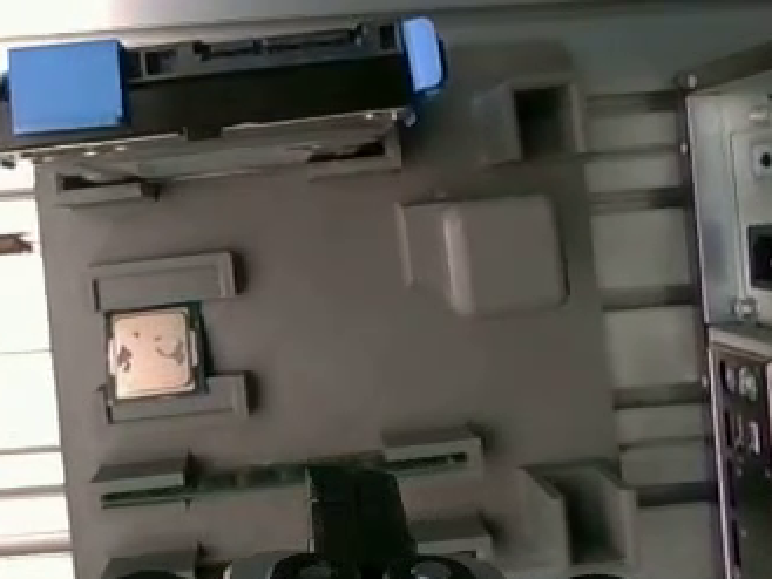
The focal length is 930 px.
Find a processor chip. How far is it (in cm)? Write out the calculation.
Location: (156, 343)
Endpoints: (108, 358), (199, 349)
Size in the image = sqrt((199 - 108)**2 + (358 - 349)**2) = 91 px
Physical size ~ 3.5 cm
Depth = focal length * physical size / size in the image = 930 * 3.5 / 91 = 35.8 cm
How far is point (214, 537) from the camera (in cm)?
35.9
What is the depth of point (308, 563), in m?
0.113
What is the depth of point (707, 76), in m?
0.351
